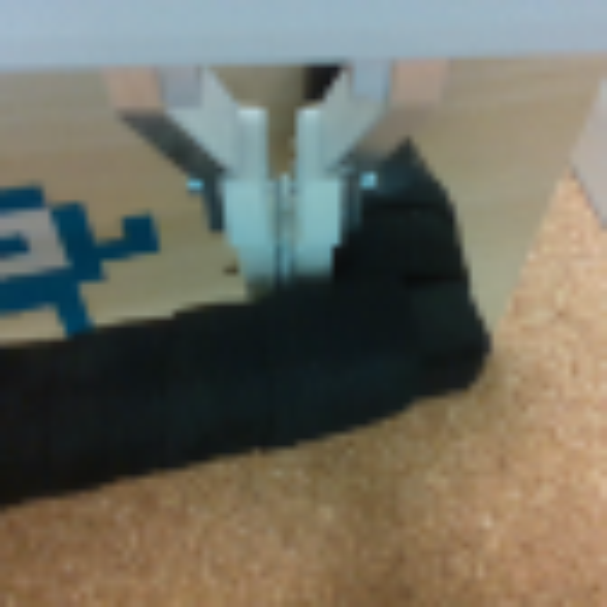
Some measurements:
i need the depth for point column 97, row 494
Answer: Maybe 0.297 m.
